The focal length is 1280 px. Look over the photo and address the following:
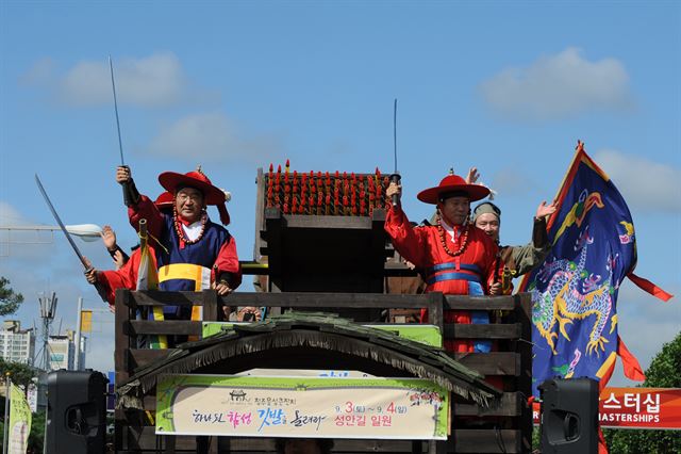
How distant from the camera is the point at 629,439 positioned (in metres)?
42.4

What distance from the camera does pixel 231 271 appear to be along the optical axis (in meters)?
9.77

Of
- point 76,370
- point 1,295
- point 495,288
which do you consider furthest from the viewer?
point 1,295

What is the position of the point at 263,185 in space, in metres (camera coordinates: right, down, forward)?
(-0.70, -0.37, 11.58)

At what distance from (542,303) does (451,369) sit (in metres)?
4.27

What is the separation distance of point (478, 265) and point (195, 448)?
2.54 meters

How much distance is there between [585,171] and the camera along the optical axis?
13.0 m

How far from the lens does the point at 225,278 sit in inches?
386

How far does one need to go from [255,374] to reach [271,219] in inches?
110

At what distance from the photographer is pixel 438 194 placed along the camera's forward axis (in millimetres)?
10070

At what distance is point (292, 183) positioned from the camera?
37.3ft

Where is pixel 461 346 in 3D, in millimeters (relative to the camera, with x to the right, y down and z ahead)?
(852, 845, 9031)

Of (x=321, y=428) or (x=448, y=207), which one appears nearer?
(x=321, y=428)

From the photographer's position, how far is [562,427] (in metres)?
7.76

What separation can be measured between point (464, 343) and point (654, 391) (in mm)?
26459

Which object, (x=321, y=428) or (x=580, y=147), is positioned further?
(x=580, y=147)

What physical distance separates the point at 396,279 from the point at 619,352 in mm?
2610

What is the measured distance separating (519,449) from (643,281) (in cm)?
384

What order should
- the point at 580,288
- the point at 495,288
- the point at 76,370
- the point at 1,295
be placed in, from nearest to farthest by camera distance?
the point at 76,370 → the point at 495,288 → the point at 580,288 → the point at 1,295

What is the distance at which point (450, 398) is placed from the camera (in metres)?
8.09

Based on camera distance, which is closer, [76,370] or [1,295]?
[76,370]

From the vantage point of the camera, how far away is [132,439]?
8.68 meters

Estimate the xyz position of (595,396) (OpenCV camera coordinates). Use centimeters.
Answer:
(154, 103, 773)
